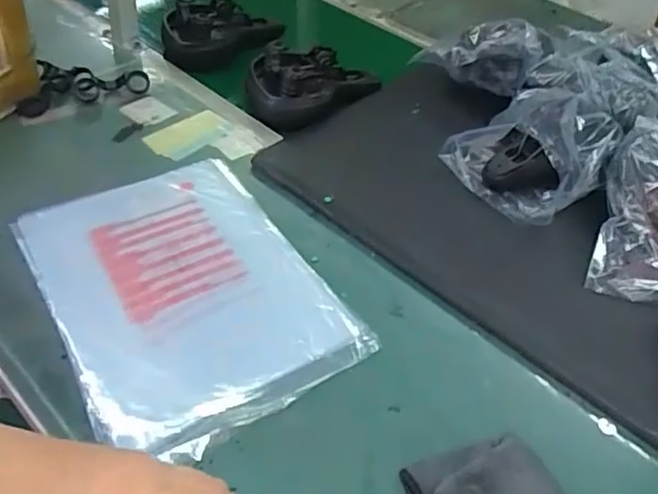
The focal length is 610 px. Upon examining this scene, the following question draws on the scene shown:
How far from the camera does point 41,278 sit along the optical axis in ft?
2.48

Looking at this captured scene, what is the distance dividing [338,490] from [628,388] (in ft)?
1.28

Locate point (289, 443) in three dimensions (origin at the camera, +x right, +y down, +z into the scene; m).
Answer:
(-0.042, 0.203, 0.668)

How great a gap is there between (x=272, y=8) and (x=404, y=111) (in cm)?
69.6

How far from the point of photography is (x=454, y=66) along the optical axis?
110.5cm

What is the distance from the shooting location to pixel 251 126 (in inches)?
41.02

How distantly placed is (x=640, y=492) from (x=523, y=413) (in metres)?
0.13

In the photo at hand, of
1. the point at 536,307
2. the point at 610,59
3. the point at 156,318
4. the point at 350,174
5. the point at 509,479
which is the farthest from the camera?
the point at 610,59

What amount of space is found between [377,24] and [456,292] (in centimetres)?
79.9

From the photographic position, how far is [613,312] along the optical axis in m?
0.82

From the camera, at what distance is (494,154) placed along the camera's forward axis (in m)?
0.96

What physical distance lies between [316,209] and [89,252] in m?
0.32

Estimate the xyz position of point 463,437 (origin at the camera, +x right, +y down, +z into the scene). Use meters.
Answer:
(0.145, 0.201, 0.686)

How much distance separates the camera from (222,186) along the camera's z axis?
3.040ft

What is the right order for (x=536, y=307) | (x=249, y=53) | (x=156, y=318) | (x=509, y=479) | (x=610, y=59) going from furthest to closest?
(x=249, y=53)
(x=610, y=59)
(x=536, y=307)
(x=156, y=318)
(x=509, y=479)

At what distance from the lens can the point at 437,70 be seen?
3.709 ft

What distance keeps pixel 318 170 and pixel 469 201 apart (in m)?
0.24

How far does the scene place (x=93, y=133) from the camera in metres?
0.99

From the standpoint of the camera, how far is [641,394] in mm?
769

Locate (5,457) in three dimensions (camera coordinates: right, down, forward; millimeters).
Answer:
(-138, 88, 271)

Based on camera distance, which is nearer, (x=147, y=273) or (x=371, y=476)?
(x=371, y=476)

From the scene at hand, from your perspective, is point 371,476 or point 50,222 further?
point 50,222
